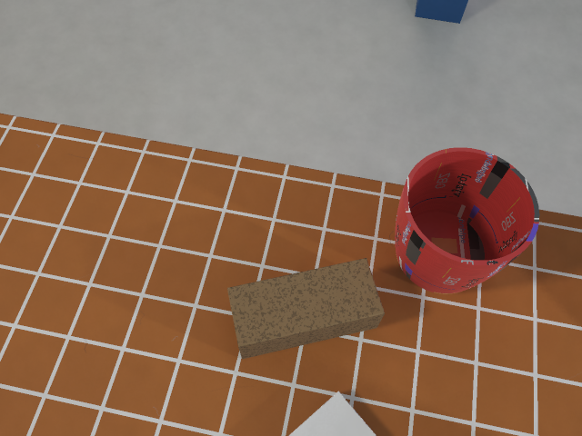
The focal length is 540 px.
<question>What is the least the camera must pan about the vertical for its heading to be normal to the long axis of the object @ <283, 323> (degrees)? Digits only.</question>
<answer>13</answer>
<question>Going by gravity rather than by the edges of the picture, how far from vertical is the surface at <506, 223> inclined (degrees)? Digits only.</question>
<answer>6</answer>
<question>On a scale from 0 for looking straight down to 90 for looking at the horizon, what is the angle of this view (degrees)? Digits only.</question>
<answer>28</answer>
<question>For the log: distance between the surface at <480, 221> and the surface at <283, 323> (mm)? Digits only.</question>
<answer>169</answer>
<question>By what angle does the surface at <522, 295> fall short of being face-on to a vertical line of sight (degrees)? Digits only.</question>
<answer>0</answer>
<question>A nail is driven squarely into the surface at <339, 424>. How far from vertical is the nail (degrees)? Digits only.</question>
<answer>0</answer>
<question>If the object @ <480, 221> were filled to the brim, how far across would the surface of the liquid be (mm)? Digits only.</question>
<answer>79</answer>
